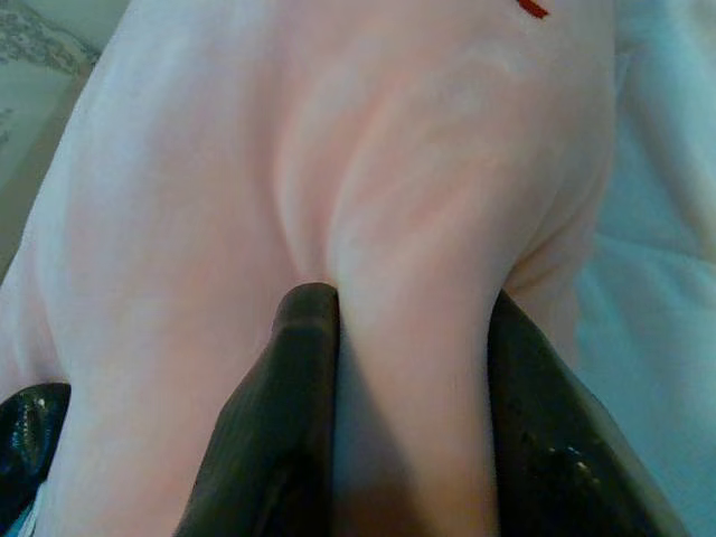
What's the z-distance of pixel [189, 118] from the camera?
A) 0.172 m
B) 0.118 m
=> B)
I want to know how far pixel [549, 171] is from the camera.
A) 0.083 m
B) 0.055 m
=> A)
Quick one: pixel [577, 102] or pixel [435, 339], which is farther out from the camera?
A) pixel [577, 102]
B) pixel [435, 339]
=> A)
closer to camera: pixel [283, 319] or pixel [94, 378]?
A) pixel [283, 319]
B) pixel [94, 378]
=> A)
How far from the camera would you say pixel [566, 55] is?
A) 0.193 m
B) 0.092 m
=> B)
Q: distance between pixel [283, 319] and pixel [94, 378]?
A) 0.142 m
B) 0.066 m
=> B)
